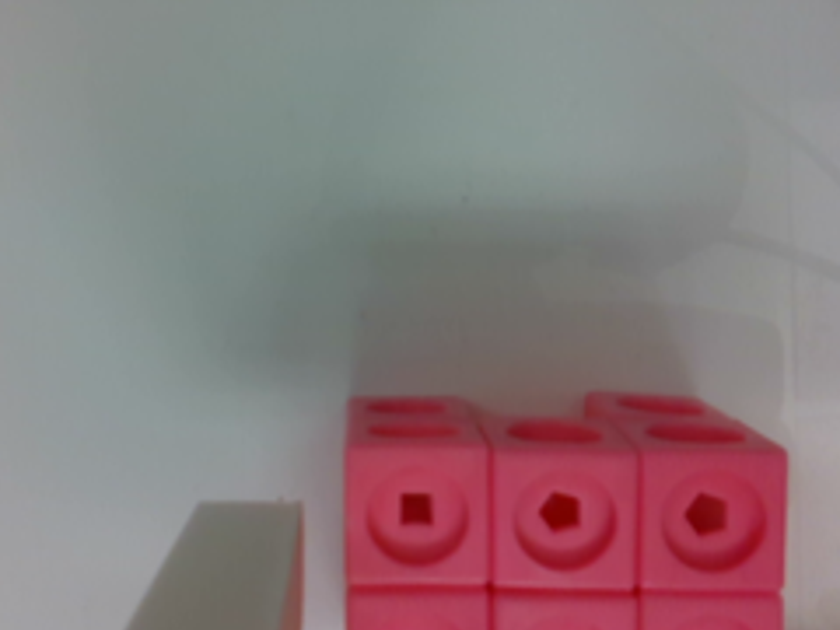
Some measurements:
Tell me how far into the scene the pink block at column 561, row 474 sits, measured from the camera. approximately 15 centimetres
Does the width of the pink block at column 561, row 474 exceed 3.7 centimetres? no
